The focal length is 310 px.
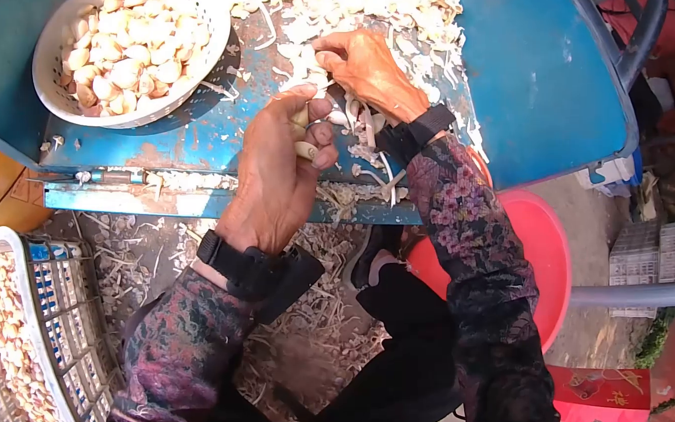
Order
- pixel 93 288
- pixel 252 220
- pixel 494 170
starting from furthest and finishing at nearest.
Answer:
pixel 93 288
pixel 494 170
pixel 252 220

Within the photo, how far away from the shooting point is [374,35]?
0.947 feet

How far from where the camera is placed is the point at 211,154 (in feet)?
0.964

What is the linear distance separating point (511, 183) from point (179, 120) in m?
0.466

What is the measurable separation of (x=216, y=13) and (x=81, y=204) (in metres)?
0.260

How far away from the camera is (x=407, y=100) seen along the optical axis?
0.269m

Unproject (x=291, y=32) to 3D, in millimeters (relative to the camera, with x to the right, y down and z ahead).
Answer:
(-55, -236, 355)

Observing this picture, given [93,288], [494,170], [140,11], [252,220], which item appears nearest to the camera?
[252,220]

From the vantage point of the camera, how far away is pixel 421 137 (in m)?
0.259

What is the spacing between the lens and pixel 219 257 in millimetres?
190

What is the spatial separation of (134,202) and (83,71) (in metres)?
0.154

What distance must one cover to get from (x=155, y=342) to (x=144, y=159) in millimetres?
182

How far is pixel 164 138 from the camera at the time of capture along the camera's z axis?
27.5cm

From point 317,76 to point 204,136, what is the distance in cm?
15.5

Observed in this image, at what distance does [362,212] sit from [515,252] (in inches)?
7.35

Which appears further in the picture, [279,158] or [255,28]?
[255,28]

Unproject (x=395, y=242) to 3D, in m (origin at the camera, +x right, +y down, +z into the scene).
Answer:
(0.134, 0.072, 0.709)

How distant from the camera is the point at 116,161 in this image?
254mm

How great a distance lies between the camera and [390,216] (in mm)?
388

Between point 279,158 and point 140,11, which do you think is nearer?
point 279,158

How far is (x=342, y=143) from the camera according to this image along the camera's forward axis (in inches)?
14.01

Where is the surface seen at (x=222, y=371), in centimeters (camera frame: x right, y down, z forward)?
(-8.7, 12.9, 20.8)
